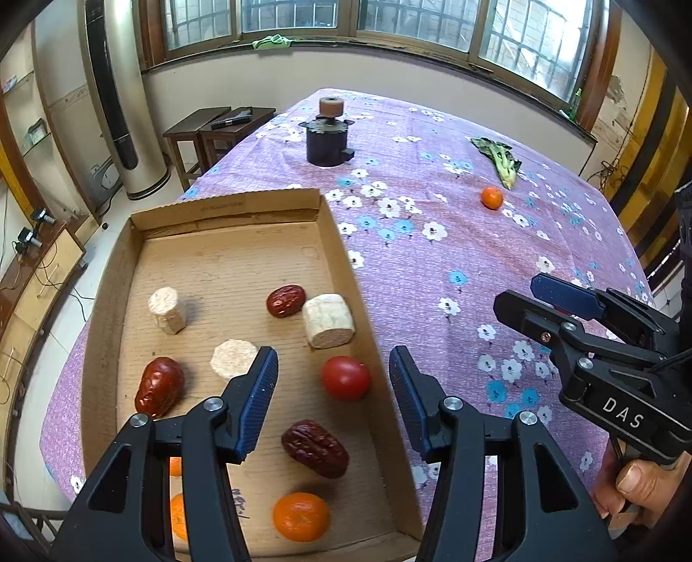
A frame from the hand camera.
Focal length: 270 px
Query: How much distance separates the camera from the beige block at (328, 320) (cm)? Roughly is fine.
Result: Approximately 17 cm.
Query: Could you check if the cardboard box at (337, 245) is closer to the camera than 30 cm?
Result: Yes.
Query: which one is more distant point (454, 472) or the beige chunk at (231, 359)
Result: The beige chunk at (231, 359).
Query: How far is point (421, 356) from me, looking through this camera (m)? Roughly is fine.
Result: Approximately 0.20 m.
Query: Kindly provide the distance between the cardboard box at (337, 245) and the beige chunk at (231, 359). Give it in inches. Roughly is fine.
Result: Approximately 5 in.
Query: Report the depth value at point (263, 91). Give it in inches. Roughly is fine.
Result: Approximately 45 in.
